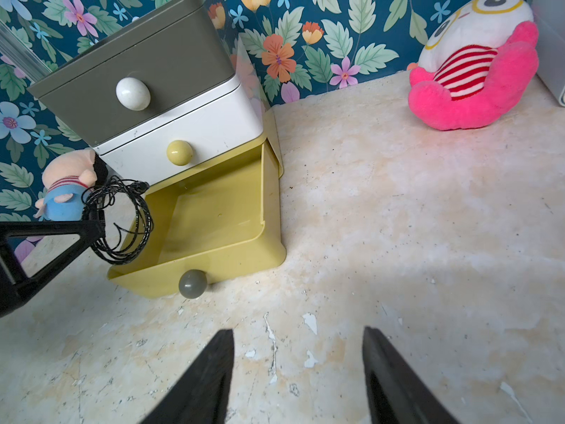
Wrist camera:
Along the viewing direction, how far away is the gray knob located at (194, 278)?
It's roughly 25.3 cm from the lens.

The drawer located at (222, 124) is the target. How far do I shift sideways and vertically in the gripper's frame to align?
You'd move 8.5 cm left and 4.3 cm up.

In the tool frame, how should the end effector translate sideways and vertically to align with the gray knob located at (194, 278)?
It's 10.5 cm left and 9.0 cm down.

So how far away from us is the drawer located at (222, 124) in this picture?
It's about 28.4 cm away.

